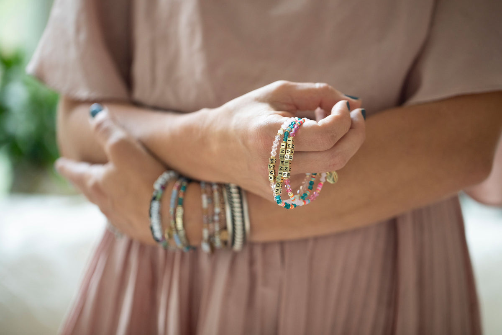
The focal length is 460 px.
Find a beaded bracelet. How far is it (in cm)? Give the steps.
Position in the image: (286, 169)
Edge pixels: (283, 123), (301, 204)
Apparent size = sqrt((301 - 283)^2 + (204 - 123)^2) = 83 px
Real size ≈ 7.2 cm
Distance from the camera = focal length * real size / apparent size = 460 * 7.2 / 83 = 39.9 cm
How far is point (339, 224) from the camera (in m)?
0.515
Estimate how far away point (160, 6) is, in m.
0.572
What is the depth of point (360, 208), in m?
0.504
